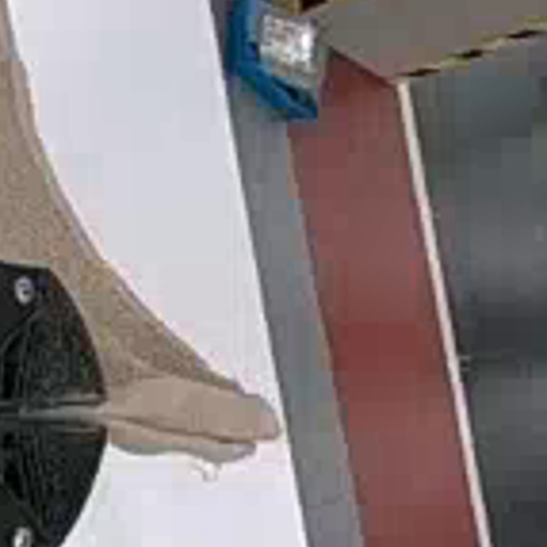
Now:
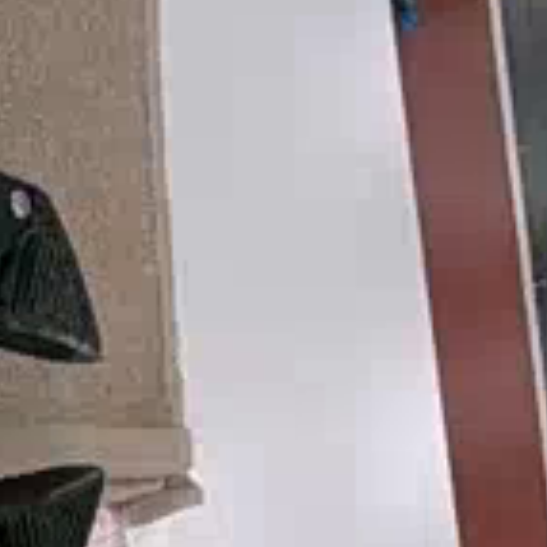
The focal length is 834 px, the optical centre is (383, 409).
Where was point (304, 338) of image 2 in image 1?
[145, 467]
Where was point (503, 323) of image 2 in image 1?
[428, 395]
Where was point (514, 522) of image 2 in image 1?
out of view
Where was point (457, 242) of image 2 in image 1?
[377, 320]
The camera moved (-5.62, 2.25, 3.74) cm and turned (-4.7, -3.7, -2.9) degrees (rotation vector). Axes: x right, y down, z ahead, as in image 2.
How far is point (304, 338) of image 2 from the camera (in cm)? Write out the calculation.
Match in image 1: (145, 467)
Lens distortion: small
Corrected for the turn = (145, 467) rotated by (4.7, 3.7, 2.9) degrees = (202, 388)
Parallax in x = 202 - 304 = -102 px
Pixels from centre = 202 - 383 = -181 px
Depth = (focal length · move right - pixels from centre · move ahead) / parallax = (834 · (-5.62) - (-181) · 3.74) / (-102) = (-4687.08 - (-676.94)) / (-102) = -4010.14 / (-102) = 39.3 cm
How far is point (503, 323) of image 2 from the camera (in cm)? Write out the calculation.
Match in image 1: (428, 395)
Lens distortion: small
Corrected for the turn = (428, 395) rotated by (4.7, 3.7, 2.9) degrees = (485, 330)
Parallax in x = 485 - 503 = -18 px
Pixels from centre = 485 - 383 = 102 px
Depth = (focal length · move right - pixels from centre · move ahead) / parallax = (834 · (-5.62) - 102 · 3.74) / (-18) = (-4687.08 - 381.48) / (-18) = -5068.56 / (-18) = 281.6 cm
